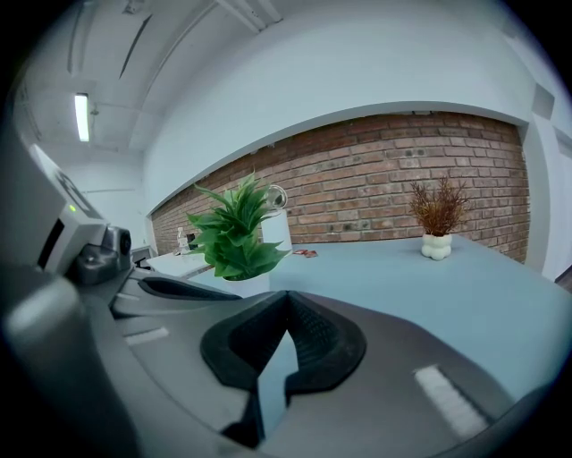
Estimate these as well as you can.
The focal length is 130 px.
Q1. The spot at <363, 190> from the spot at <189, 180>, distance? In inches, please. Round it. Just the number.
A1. 56

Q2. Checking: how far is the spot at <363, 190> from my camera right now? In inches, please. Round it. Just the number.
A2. 24

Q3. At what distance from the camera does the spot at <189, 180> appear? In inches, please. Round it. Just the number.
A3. 42

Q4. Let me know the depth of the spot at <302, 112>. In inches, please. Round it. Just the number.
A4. 22

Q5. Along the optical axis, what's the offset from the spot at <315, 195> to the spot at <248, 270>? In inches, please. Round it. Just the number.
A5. -19

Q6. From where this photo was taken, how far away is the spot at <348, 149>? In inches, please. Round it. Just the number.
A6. 24

